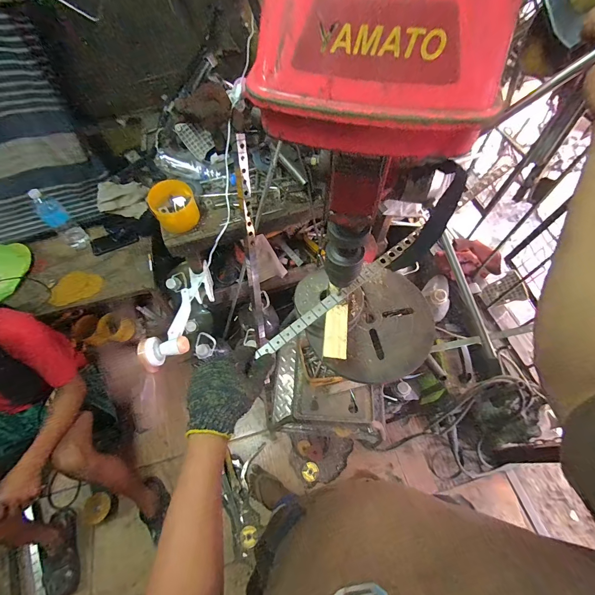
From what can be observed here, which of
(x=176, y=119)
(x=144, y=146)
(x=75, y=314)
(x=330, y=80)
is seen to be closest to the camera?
(x=330, y=80)

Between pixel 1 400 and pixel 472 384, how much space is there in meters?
1.553

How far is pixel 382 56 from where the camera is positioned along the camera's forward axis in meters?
0.173

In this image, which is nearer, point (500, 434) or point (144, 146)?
point (144, 146)

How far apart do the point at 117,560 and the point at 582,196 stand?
5.199 ft

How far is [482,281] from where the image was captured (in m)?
1.151

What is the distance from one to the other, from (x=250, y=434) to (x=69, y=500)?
686mm

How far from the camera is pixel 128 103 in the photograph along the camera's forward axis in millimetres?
1100

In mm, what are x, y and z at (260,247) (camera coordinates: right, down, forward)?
(-128, -175, 1101)

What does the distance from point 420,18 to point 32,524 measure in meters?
1.626

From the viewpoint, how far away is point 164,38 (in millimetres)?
996

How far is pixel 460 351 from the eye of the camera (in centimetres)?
105.1

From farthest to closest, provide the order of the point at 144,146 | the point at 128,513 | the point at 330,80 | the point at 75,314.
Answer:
the point at 75,314 → the point at 128,513 → the point at 144,146 → the point at 330,80

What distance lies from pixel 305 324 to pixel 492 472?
1208 millimetres

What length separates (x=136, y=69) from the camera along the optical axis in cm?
105.0

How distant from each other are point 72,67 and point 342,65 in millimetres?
1250

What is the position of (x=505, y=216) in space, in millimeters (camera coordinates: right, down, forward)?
(1366, -530, 2054)

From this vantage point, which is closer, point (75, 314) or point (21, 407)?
point (21, 407)

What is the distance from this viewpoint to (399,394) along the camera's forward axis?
107.9cm

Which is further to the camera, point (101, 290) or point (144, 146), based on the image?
point (101, 290)

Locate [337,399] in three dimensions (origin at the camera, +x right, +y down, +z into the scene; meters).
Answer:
(0.117, 0.297, 0.912)

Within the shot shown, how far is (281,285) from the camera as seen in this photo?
1209 millimetres

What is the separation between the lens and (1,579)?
1.019 m
